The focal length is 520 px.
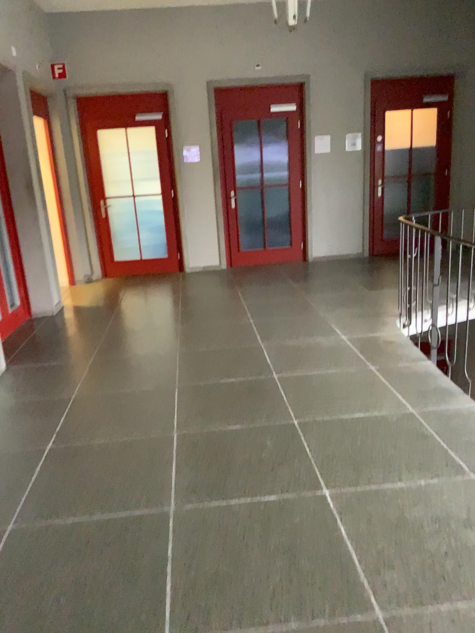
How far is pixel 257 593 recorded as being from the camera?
1811 millimetres

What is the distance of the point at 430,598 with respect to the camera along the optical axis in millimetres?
1761

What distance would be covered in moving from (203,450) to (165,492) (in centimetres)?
39

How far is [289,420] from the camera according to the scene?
303 centimetres

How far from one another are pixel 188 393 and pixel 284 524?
1.44 m

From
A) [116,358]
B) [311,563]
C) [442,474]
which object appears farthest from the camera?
[116,358]

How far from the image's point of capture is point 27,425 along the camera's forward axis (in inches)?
124

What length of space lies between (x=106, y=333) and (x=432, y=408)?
2.93 metres

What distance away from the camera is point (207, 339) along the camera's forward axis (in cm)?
449

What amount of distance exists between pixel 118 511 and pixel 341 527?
37.5 inches

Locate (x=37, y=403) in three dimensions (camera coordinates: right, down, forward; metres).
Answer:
(-1.31, 0.62, 3.46)

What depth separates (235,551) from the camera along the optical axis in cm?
201

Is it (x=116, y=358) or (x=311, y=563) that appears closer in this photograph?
(x=311, y=563)

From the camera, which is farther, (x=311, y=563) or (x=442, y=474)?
(x=442, y=474)

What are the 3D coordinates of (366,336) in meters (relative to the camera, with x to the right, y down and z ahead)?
(1.08, 0.22, 4.36)

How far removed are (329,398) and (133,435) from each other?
3.98ft

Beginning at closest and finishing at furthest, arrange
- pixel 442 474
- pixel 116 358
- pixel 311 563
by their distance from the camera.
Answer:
1. pixel 311 563
2. pixel 442 474
3. pixel 116 358

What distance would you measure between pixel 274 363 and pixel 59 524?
202cm

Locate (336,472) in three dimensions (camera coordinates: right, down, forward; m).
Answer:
(0.47, 0.77, 2.49)

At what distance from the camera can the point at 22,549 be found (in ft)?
6.86

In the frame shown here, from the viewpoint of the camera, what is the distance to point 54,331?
16.3 feet

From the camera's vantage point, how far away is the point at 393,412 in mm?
3051
